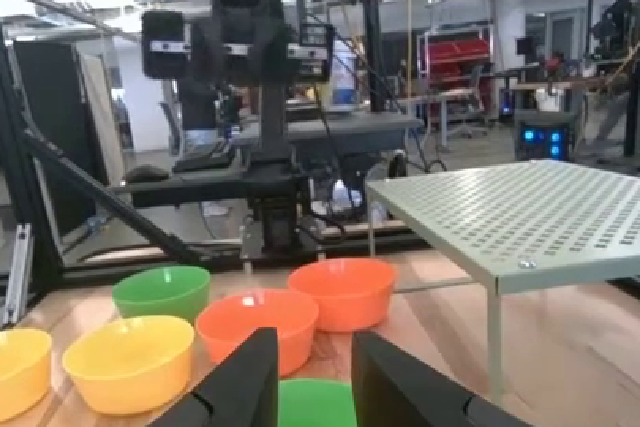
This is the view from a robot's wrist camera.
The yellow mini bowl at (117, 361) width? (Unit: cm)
About 10.3 cm
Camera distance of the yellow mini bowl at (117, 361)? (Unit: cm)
About 51.8 cm
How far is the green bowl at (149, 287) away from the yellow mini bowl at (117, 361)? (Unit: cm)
About 15.1 cm
